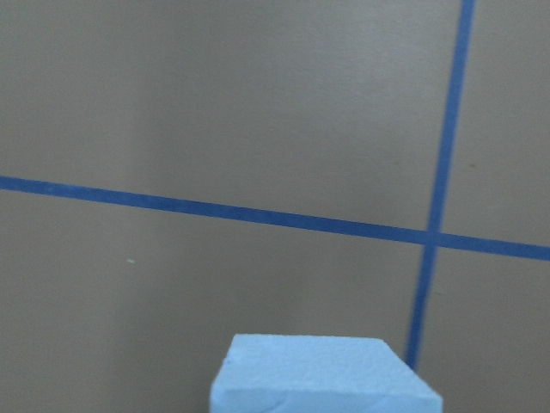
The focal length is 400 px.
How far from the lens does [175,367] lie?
0.285 meters

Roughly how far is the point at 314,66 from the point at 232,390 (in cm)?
25.3

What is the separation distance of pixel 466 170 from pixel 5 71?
1.170 ft

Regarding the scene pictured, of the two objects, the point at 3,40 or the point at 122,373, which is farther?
the point at 3,40

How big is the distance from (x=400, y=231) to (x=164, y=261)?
173 mm

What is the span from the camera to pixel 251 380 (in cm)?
10.2

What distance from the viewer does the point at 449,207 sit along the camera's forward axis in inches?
11.27

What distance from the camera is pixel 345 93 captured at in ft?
0.969

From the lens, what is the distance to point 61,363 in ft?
0.944

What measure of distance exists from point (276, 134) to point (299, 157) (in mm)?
24

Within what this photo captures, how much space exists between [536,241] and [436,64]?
147 mm

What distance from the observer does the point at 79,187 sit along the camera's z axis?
0.297 metres

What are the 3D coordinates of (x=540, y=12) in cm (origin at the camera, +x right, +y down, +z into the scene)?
(19.8, -14.4, 29.4)

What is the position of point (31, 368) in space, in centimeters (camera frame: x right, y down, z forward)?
(-17.8, 11.9, 28.8)

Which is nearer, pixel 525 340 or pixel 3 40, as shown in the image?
pixel 525 340

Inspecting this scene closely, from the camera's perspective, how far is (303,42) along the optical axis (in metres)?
0.299

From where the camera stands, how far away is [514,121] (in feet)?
0.948

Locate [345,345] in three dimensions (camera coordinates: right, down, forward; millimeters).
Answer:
(23, 46, 131)

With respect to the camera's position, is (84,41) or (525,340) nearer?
(525,340)

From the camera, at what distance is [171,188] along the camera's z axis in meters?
0.295

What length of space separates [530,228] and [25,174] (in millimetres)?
374
